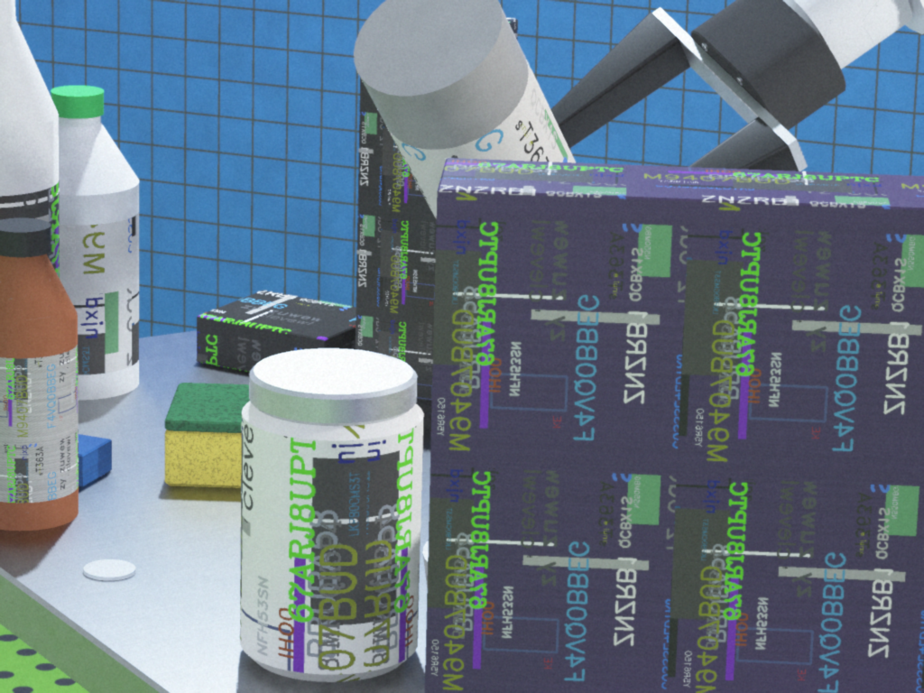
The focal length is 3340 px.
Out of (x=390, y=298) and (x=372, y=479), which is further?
(x=390, y=298)

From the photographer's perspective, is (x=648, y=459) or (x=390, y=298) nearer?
(x=648, y=459)

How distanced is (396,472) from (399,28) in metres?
0.246

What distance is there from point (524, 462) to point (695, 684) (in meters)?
0.112

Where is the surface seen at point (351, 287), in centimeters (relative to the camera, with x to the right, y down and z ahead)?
(-15.0, -8.0, 452.9)

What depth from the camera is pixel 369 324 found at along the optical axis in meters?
1.934

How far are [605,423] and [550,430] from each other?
21mm

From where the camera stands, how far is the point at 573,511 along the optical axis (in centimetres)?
128.5

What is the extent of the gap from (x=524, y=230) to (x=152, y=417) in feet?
2.201

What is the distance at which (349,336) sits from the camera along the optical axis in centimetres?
197.3

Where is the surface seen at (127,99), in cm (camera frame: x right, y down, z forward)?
(-45.8, -33.8, 457.9)

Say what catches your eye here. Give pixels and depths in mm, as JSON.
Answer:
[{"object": "box", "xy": [272, 329], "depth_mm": 1966}, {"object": "jar", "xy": [330, 514], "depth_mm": 1484}]

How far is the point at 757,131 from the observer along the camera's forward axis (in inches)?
66.56

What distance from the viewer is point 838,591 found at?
50.71 inches

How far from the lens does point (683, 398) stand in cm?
127.0

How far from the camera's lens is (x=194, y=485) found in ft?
5.816

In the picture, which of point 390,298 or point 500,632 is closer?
point 500,632

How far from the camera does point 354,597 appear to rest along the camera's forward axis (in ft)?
4.911
